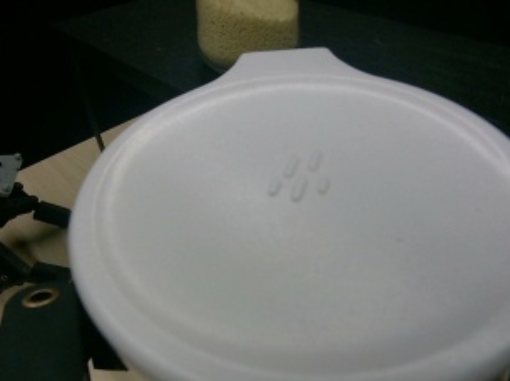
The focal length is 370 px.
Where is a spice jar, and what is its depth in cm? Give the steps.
Pixel: (243, 25)
Endpoints: (198, 35), (298, 35)
Size in pixels = 298 - 198 = 100 px
True size: about 5.7 cm
Distance = focal length * true size / size in pixels = 370 * 5.7 / 100 = 21.1 cm
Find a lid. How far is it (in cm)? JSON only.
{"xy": [320, 243], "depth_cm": 7.0}
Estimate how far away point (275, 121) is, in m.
0.092
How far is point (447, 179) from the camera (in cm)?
7.7
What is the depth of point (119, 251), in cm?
7.1
